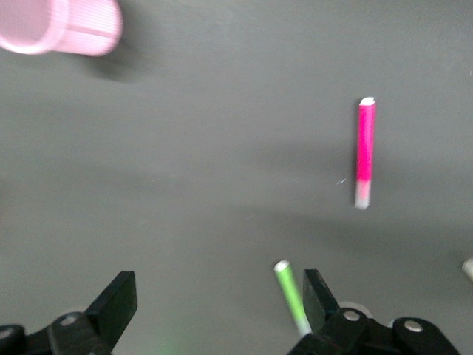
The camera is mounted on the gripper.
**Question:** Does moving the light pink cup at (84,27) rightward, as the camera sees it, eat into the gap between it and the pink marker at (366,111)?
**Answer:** Yes.

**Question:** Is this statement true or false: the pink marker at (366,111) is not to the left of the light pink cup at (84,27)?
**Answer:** True.

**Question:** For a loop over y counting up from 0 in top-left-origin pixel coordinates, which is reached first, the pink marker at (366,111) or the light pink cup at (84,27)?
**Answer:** The light pink cup.

